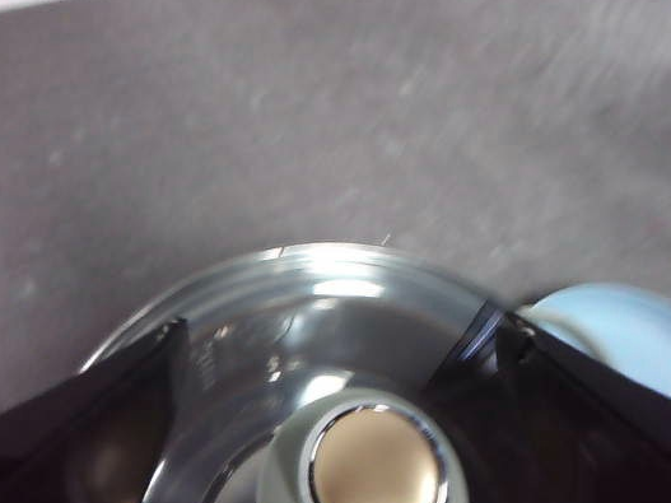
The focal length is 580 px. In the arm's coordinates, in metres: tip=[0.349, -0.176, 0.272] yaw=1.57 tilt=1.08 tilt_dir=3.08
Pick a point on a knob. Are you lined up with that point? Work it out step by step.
Knob: at (373, 471)
Going straight down, the gripper lands at: (324, 433)
Gap right in the picture ~ 0.015 m
Gap up in the picture ~ -0.011 m
Picture right, in the arm's axes = (cos(yaw), sin(yaw)) = (cos(1.57), sin(1.57)) = (0.001, 1.000)
Picture up, in the arm's axes = (-sin(yaw), cos(yaw)) = (-1.000, 0.001)
Move = gap right * picture right + gap up * picture up = 0.015 * (0.001, 1.000) + (-0.011) * (-1.000, 0.001) = (0.011, 0.015) m
New position = tip + move = (0.349, -0.176) + (0.011, 0.015) = (0.360, -0.161) m
Distance to move = sqrt(0.011**2 + 0.015**2) = 0.019 m
Lined up (within 0.02 m)? 0.019 < 0.02, so yes
